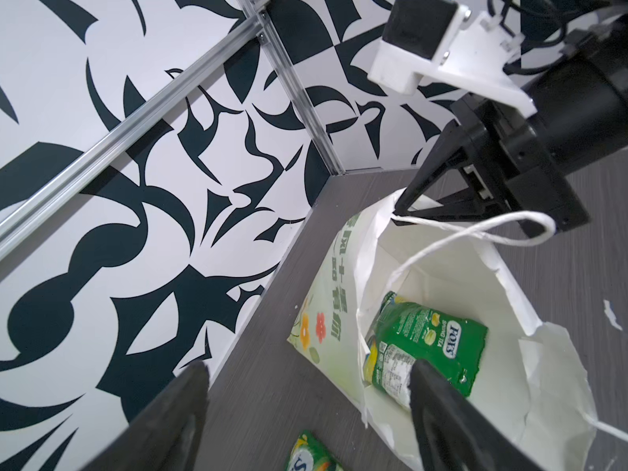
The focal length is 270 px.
Please tell me the depth of the surface at 261,250 as seen from the camera.
=> 26.3 in
From the camera's point of view, is the surface at 433,70 or the surface at 330,49 farther away?
=> The surface at 330,49
What's the depth of the surface at 586,40 in this frame?
=> 5.5 in
